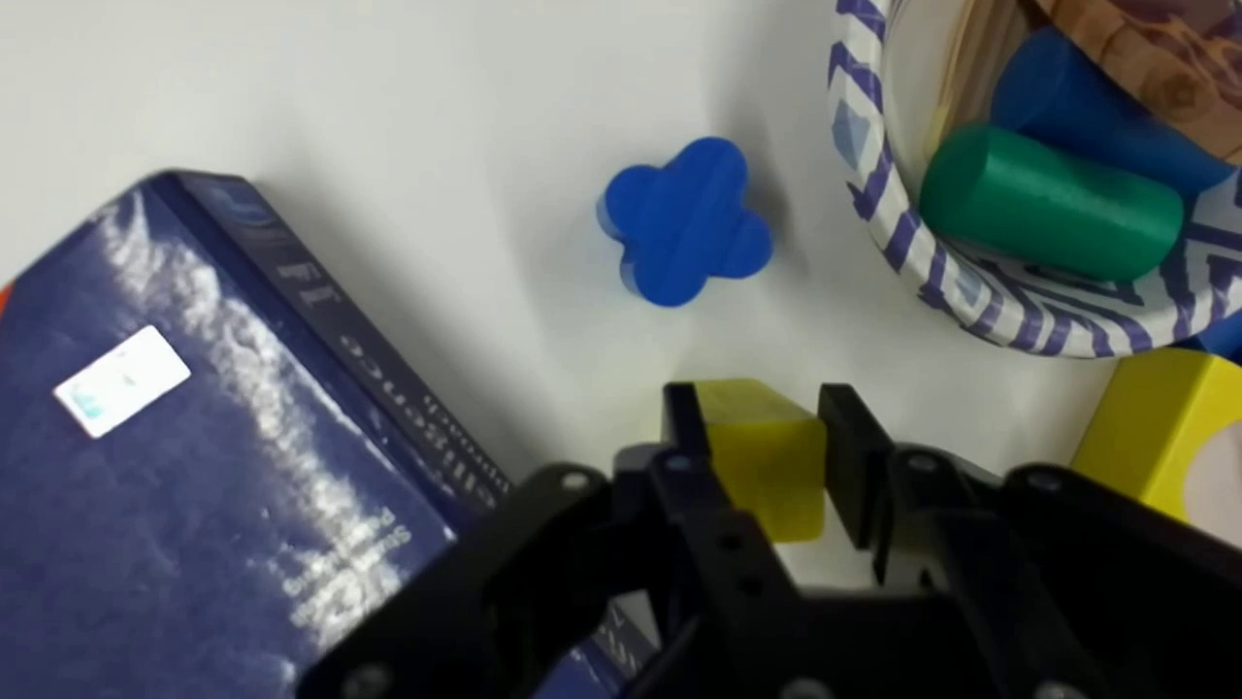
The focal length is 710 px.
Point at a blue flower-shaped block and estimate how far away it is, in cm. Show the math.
Pixel: (686, 223)
Endpoints: (623, 249), (744, 200)
Span in pixels = √((744 - 623)² + (249 - 200)²) = 131 px
True span ≈ 3.4 cm
Distance from the camera = focal length · true span / span in pixels = 710 · 3.4 / 131 = 18.4 cm
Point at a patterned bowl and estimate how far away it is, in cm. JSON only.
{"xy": [902, 238], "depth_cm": 18.7}
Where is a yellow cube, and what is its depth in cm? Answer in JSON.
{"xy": [768, 475], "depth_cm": 16.2}
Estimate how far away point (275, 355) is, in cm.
16.0
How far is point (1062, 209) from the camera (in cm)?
19.0
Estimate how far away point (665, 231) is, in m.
0.180
